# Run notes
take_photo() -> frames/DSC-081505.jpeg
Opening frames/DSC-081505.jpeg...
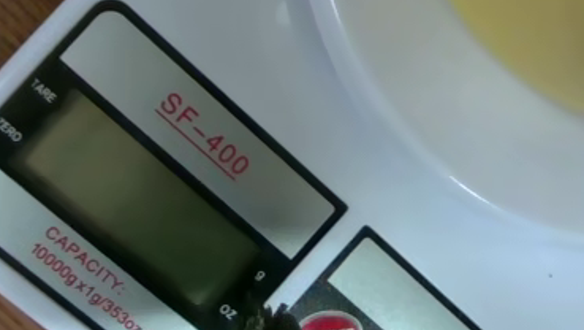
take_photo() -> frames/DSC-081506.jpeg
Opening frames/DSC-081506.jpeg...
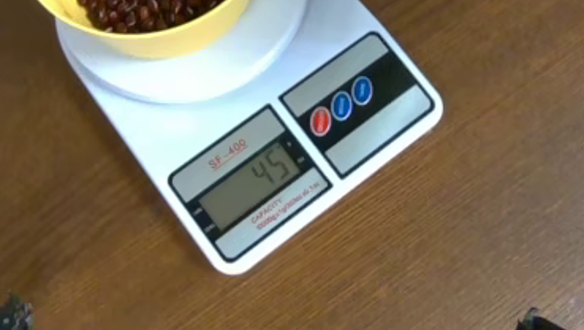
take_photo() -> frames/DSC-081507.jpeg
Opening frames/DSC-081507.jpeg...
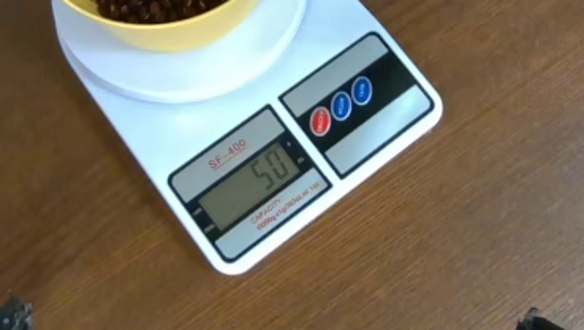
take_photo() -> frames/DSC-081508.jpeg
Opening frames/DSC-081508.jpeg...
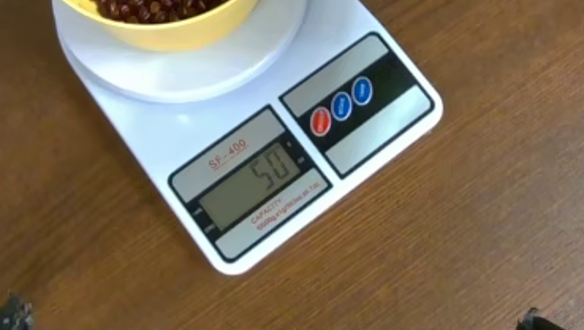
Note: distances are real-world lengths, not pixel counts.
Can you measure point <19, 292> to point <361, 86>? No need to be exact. Around 22 cm.
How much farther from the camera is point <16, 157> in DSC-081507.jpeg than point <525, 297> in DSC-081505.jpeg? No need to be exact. 17 cm.
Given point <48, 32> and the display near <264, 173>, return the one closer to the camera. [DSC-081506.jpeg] The display near <264, 173>.
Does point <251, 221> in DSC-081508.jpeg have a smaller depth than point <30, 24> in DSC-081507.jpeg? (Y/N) Y.
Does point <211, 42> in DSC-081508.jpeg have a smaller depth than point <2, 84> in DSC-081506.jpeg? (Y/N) Y.
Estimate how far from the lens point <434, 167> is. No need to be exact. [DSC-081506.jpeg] Around 29 cm.
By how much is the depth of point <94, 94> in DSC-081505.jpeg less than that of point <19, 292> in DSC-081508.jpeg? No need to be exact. 17 cm.
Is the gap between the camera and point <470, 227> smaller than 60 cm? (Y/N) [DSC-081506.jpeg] Y.
